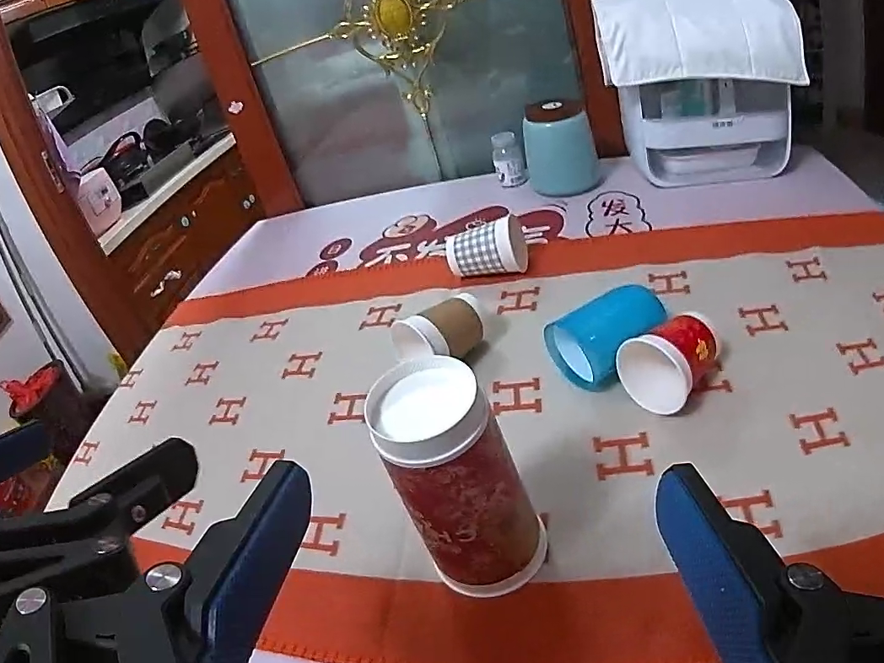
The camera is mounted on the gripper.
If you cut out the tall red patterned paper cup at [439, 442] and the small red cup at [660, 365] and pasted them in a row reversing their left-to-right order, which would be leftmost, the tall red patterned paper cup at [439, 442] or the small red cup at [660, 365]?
The small red cup
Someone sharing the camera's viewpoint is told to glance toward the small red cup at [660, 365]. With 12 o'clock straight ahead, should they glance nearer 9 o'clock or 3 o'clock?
3 o'clock
